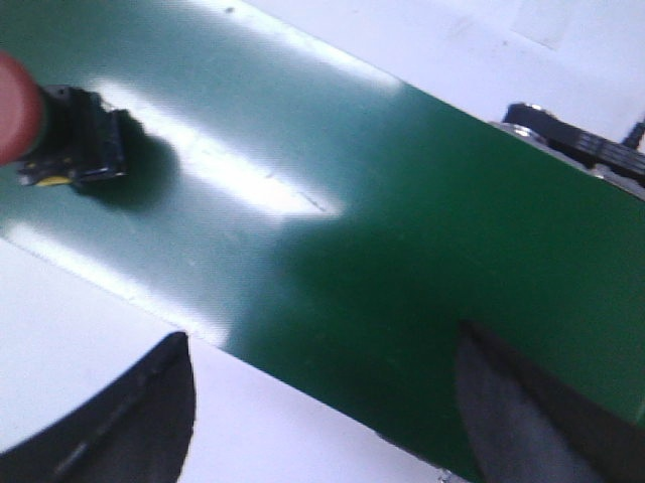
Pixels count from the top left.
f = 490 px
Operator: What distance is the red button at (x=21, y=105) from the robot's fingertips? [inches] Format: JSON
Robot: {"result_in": 3.5}
